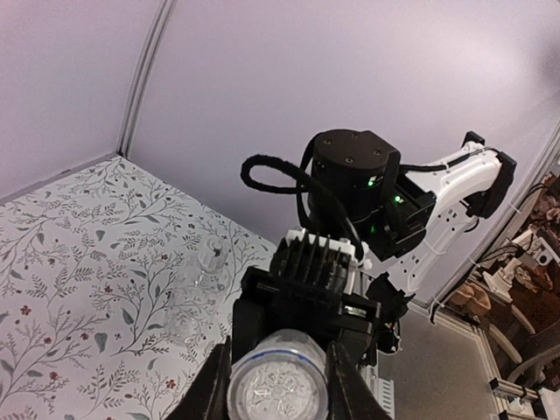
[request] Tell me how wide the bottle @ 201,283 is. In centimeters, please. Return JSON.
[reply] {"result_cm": 9.2}
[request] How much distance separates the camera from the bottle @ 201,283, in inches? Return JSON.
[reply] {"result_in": 20.6}
